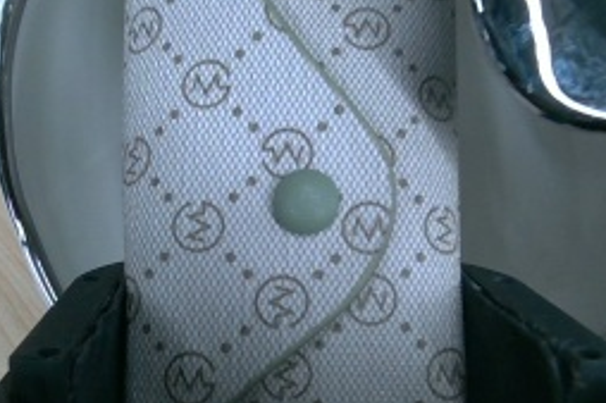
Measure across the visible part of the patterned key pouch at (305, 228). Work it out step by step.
Actual size ≈ 5.4 cm
Edge pixels: (125, 230), (459, 227)
Size in pixels = √((459 − 125)² + (230 − 227)²) = 334 px
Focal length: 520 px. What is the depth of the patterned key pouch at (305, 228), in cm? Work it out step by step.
Distance = focal length × actual size / size in pixels = 520 × 5.4 / 334 = 8.4 cm
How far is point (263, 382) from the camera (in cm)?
8.1
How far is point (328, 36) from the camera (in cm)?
8.2
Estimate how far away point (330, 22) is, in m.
0.082
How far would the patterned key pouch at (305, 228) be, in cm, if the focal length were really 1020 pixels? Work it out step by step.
Distance = focal length × actual size / size in pixels = 1020 × 5.4 / 334 = 16.5 cm
